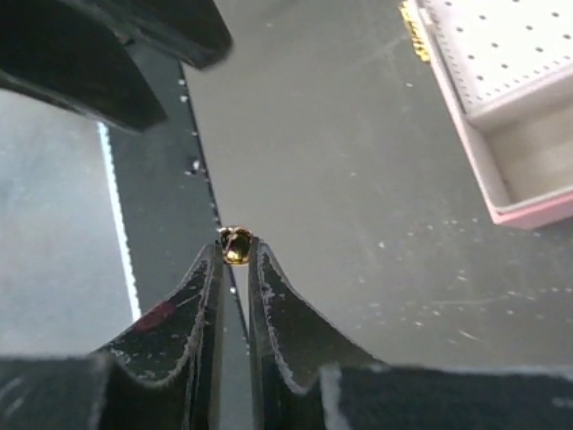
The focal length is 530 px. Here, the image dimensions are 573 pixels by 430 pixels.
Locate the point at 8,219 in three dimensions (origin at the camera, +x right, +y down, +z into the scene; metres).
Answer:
(-0.360, 0.006, 0.664)

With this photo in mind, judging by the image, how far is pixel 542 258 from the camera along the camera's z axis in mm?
317

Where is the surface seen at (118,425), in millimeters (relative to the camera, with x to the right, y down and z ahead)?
(-11, 14, 35)

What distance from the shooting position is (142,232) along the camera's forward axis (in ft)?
1.68

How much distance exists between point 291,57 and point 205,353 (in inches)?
14.85

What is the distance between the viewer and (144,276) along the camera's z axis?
1.660 feet

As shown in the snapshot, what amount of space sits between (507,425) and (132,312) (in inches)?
20.30

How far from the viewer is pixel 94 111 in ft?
0.50

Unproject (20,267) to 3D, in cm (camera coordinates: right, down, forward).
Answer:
(-33.0, 6.6, 64.1)

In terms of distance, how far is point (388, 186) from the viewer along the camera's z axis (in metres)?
0.37

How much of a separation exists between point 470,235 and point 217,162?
0.736 ft

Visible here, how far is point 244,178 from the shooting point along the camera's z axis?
44.8 cm

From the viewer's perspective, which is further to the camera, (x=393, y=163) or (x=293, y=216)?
(x=293, y=216)

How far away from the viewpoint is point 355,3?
0.40 meters

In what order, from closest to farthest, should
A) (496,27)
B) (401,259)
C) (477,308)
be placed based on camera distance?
1. (496,27)
2. (477,308)
3. (401,259)

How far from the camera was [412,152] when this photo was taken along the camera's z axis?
0.36 metres

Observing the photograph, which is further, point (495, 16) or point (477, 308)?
point (477, 308)

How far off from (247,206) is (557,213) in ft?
0.79

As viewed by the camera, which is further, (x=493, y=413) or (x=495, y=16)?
(x=495, y=16)

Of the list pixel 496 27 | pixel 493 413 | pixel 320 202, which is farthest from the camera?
pixel 320 202

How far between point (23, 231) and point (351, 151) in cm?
45.7

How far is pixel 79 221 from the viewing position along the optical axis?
1.888ft

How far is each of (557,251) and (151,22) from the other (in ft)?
0.90
